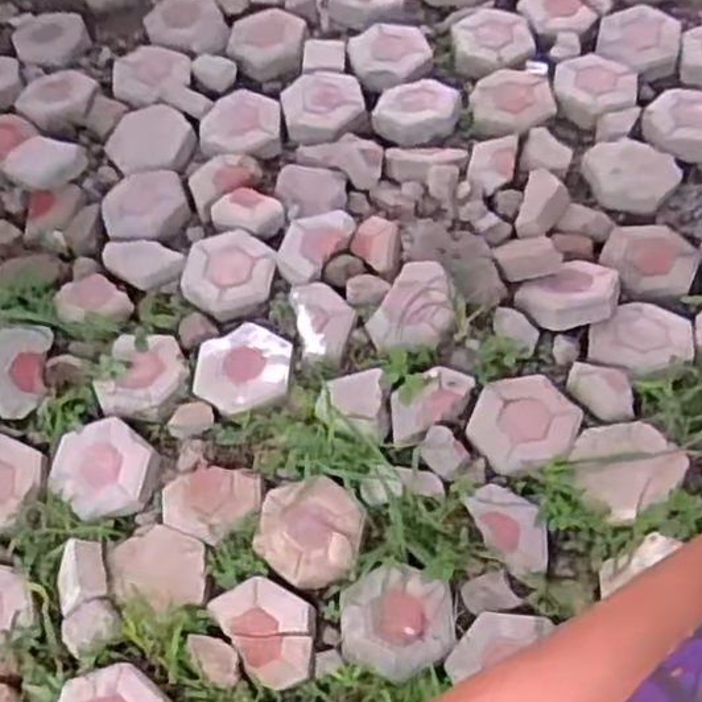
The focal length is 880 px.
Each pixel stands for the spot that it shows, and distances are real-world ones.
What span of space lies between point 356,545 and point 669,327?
75.5 cm

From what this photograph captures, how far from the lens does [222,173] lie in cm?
208.2

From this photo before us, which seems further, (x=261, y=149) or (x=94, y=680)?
(x=261, y=149)

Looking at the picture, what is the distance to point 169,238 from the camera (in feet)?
6.71

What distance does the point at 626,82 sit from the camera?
224.2 centimetres

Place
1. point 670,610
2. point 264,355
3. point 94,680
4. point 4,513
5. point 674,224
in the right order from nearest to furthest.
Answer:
point 670,610 < point 94,680 < point 4,513 < point 264,355 < point 674,224

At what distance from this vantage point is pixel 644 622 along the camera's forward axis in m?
0.45

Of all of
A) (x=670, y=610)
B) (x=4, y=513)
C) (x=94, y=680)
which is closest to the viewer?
(x=670, y=610)

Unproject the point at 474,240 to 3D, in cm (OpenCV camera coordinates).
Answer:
(26.0, -22.1, 191.8)

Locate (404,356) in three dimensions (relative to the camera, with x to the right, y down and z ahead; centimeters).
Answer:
(10.9, 2.0, 181.4)

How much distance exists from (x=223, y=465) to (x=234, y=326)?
1.087 feet

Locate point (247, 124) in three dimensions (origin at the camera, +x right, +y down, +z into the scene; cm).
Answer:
(-24.2, -51.1, 215.6)

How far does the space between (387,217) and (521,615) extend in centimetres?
93.7

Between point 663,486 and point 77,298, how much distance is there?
1.23 metres

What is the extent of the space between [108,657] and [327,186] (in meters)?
1.12

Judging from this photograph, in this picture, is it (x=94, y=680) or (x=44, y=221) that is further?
(x=44, y=221)

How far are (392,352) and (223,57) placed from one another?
939 millimetres

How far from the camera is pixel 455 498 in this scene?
1.59 metres

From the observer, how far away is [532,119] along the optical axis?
7.053 feet

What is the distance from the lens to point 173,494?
1.69m

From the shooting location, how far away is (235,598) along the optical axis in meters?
1.51

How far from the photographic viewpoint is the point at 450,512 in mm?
1567

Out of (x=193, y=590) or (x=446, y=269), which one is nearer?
(x=193, y=590)
